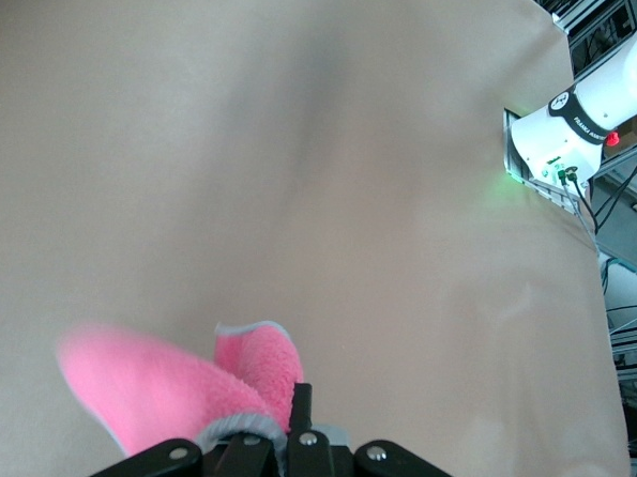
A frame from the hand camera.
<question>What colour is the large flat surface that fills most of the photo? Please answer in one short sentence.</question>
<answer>The large surface is beige.</answer>
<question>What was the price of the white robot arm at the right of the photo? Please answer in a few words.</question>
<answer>The photo cannot show that.</answer>
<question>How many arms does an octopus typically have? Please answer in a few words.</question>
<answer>Eight arms.</answer>
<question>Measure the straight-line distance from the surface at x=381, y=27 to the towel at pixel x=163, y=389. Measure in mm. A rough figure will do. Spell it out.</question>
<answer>eight hundred eighty-two millimetres</answer>
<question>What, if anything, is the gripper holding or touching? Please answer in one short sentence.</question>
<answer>The gripper is holding a soft pink cloth with a grey edge.</answer>
